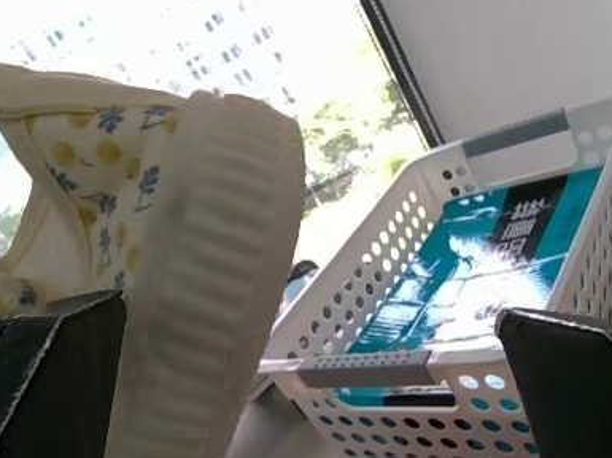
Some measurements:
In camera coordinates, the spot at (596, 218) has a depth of 319 mm.
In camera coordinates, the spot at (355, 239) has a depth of 452 mm.
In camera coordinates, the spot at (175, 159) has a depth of 114 mm.
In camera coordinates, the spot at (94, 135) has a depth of 132 mm.
